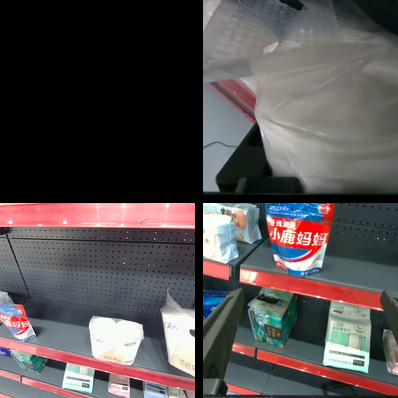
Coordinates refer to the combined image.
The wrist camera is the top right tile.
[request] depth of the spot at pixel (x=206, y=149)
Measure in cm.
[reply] 140.3
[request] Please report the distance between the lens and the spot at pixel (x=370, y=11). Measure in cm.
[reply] 37.3
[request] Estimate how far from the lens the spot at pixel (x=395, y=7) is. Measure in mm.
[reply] 327
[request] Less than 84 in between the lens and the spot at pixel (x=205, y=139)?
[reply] Yes.
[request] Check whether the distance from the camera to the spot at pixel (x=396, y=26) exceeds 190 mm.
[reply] Yes.
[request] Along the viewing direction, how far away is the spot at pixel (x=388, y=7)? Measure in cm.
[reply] 33.7
